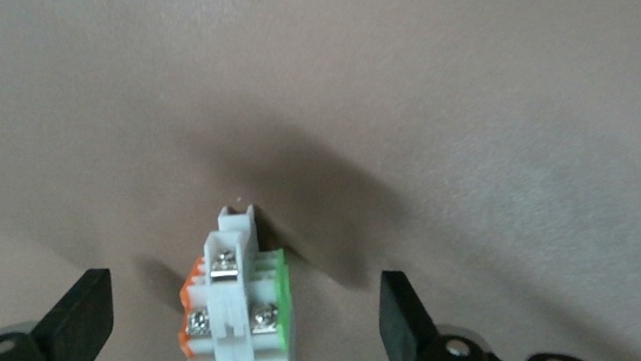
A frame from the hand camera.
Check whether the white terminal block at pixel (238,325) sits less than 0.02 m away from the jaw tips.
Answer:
No.
